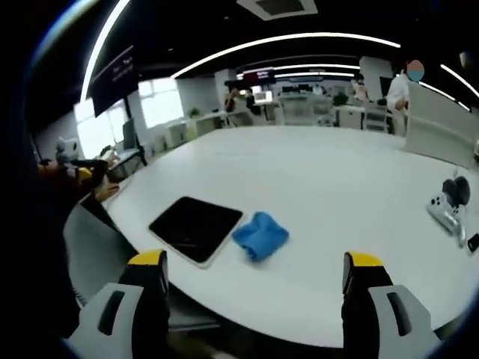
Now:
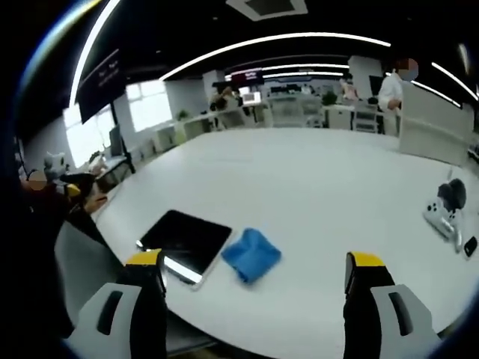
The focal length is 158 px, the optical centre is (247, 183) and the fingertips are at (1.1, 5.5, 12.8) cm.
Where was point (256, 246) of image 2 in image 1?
[265, 227]
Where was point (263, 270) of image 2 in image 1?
[272, 250]
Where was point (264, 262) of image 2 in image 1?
[273, 243]
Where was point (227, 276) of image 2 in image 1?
[236, 255]
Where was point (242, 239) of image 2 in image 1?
[252, 221]
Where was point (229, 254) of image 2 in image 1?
[239, 235]
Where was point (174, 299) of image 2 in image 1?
[182, 276]
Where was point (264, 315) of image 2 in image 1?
[270, 294]
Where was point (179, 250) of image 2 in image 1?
[190, 232]
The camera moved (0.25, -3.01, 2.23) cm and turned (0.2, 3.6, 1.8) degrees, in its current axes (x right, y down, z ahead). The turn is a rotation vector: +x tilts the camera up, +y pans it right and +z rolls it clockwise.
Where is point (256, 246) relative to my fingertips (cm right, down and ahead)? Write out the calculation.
Same point in image 1: (265, 227)
Lens distortion: too large to triangulate
Estimated depth ~ 27.3 cm
Right of the camera ~ 1.5 cm
Down from the camera ~ 11.6 cm
Offset = (right, down, depth) - fingertips = (1.5, 11.6, 27.3) - (1.1, 5.5, 12.8) = (0.4, 6.1, 14.5) cm
Would closing now pinch that exact spot? no
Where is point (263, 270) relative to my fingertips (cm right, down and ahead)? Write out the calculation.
Same point in image 1: (272, 250)
Lens distortion: too large to triangulate
Estimated depth ~ 23.4 cm
Right of the camera ~ 2.7 cm
Down from the camera ~ 14.6 cm
Offset = (right, down, depth) - fingertips = (2.7, 14.6, 23.4) - (1.1, 5.5, 12.8) = (1.6, 9.1, 10.6) cm
Would closing now pinch that exact spot? no
